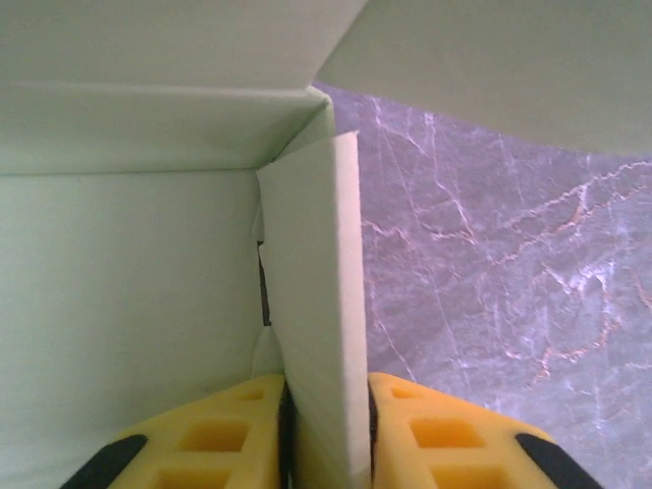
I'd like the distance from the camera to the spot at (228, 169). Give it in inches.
3.4

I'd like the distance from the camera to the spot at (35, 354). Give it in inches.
2.9

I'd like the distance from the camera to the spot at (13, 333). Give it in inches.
2.9

